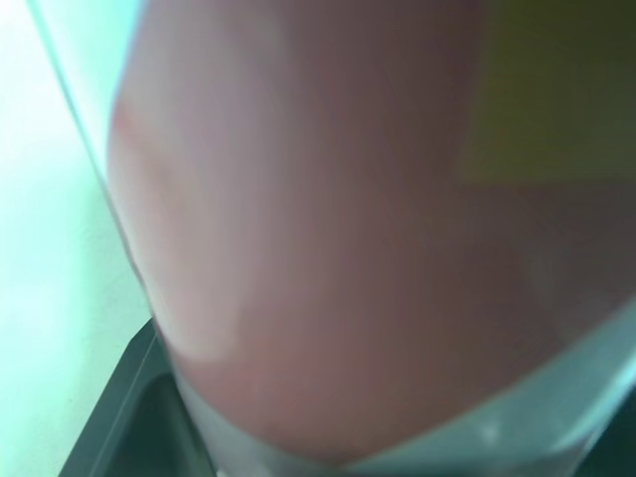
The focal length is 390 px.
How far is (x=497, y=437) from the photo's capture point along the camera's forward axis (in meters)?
0.09

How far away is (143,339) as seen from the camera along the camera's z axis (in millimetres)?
73

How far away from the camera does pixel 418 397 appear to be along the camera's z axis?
0.10 meters

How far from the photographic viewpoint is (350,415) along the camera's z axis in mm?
92

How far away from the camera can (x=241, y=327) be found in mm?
116

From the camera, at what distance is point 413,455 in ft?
0.28

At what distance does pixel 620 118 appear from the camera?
139 millimetres

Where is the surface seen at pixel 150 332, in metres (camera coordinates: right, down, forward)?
(-0.033, 0.019, 0.075)

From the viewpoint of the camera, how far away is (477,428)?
91mm

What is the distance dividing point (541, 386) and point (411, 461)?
5.7 centimetres

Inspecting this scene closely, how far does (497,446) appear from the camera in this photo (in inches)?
3.34

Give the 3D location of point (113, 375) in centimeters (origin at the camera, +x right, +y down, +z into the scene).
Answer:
(-3.5, 2.4, 6.5)

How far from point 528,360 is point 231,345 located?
94 mm

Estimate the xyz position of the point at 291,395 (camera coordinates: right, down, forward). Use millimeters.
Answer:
(-7, 39, 94)
